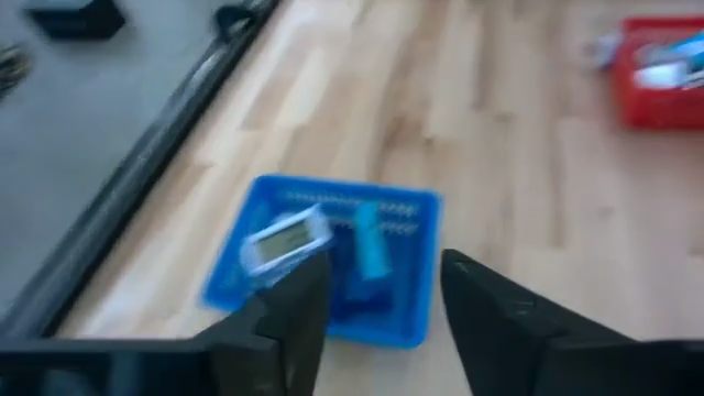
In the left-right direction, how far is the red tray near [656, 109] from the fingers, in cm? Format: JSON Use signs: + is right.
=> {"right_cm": 26.3}
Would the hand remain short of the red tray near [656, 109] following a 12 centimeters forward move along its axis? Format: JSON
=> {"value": true}
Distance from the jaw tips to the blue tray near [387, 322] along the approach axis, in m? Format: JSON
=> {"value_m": 0.127}
